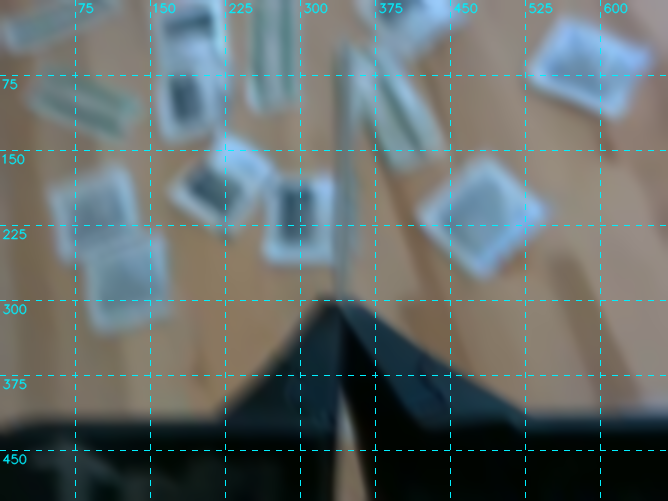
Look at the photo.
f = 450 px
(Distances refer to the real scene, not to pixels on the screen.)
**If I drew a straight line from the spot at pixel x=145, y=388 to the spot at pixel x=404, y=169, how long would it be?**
about 0.200m

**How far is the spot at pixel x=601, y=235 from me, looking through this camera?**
about 0.257m

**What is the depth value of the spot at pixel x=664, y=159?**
about 0.264m

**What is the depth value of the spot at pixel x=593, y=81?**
about 0.277m

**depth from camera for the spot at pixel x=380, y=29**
about 0.301m

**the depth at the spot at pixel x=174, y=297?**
about 0.270m

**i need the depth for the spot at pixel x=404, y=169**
about 0.276m

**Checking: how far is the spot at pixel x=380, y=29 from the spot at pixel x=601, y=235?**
about 0.186m

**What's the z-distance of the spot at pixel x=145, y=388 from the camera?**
about 0.258m

